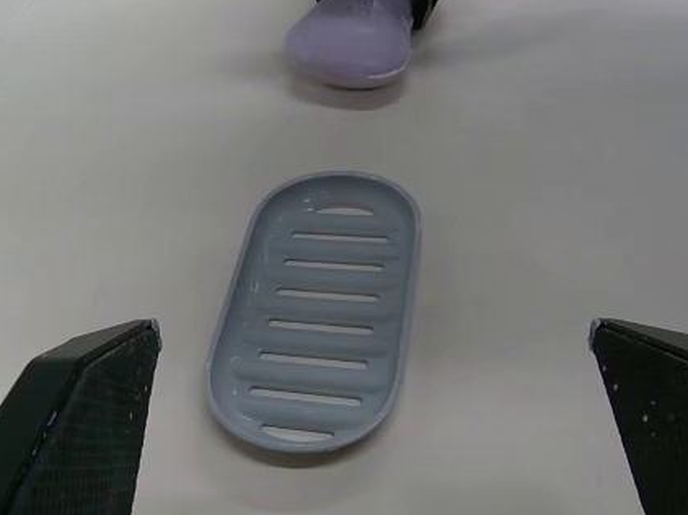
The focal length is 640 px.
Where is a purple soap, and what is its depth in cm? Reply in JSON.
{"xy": [351, 44], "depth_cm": 25.5}
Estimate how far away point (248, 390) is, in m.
0.18
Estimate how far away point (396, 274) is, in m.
0.20
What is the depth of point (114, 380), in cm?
8.2
